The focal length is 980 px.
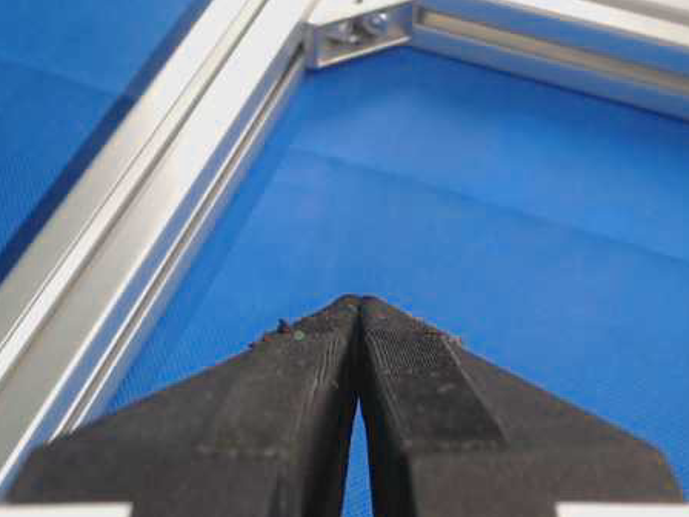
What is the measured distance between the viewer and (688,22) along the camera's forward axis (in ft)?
0.950

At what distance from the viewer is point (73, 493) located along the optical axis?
0.071 meters

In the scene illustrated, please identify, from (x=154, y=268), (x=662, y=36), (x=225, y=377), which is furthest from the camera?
(x=662, y=36)

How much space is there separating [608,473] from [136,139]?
194 mm

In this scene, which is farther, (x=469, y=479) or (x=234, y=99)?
(x=234, y=99)

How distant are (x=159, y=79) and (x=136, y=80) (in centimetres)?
3.3

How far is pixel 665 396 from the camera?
0.229m

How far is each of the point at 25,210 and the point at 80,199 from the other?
0.111 feet

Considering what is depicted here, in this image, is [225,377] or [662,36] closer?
[225,377]

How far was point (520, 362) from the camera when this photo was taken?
234mm

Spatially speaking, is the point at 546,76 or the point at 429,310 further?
the point at 546,76

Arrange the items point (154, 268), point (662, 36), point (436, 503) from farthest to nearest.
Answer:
1. point (662, 36)
2. point (154, 268)
3. point (436, 503)

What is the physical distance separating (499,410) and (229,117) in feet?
0.577

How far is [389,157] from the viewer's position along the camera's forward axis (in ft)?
0.906

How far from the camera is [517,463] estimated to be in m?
0.072

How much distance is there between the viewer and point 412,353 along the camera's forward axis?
11.4 centimetres

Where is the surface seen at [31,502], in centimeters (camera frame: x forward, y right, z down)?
(7.0, -2.2, 1.7)

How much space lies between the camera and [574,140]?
285mm

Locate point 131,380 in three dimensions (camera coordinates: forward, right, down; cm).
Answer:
(22.5, -4.9, 2.8)

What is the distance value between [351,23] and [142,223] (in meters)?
0.099

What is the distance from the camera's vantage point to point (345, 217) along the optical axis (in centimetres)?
26.1

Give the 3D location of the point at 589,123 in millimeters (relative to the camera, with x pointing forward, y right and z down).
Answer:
(289, 72, -40)
